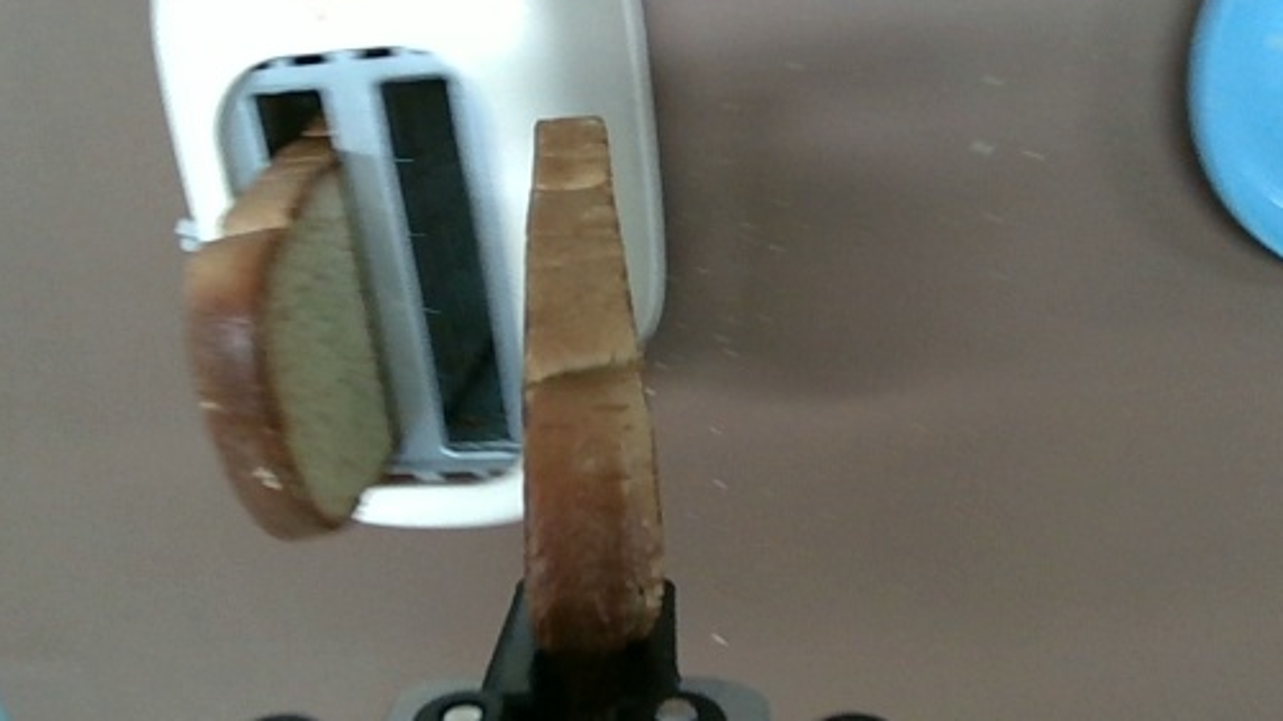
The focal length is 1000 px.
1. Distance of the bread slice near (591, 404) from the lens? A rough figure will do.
Approximately 14 cm.
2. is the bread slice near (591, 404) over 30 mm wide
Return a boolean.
False
